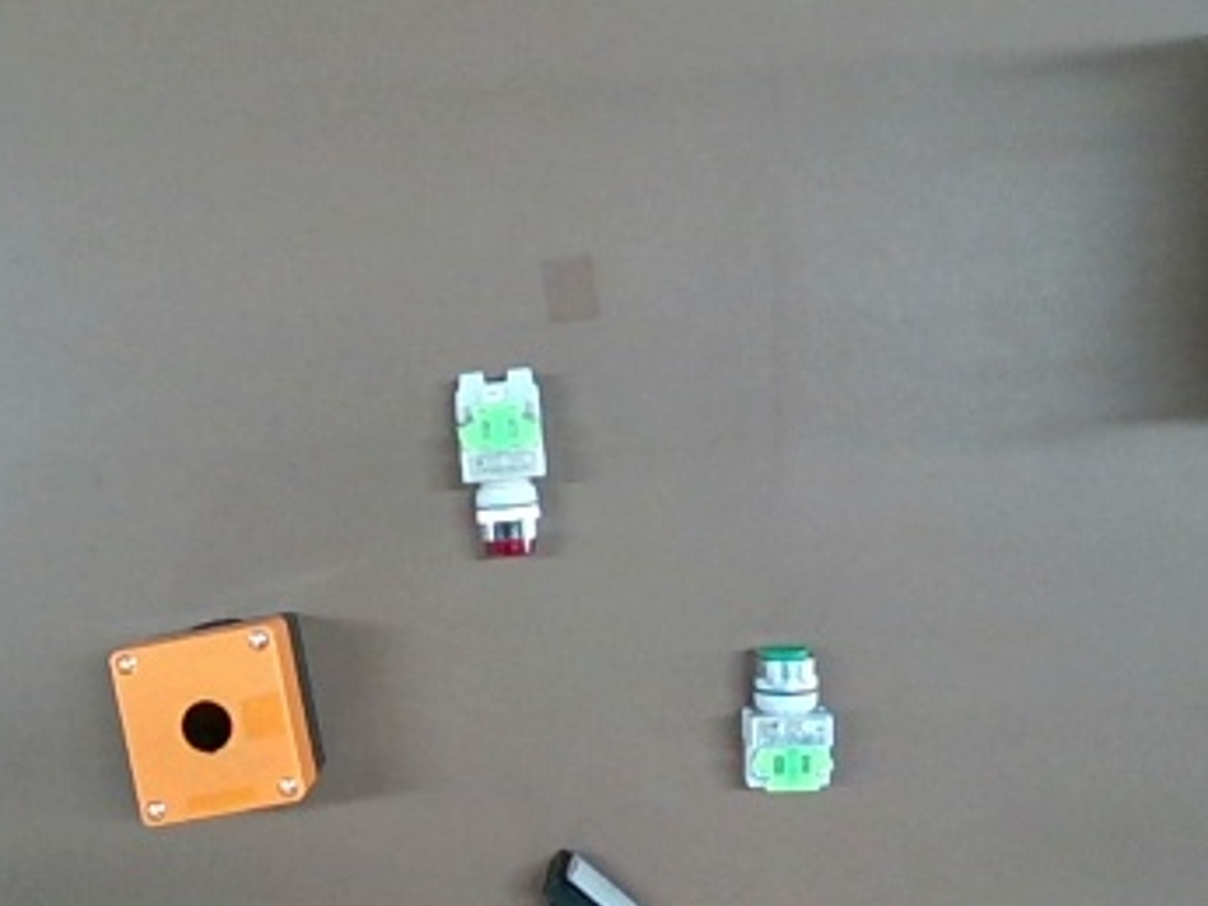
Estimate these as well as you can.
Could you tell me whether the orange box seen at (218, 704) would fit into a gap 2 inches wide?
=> no
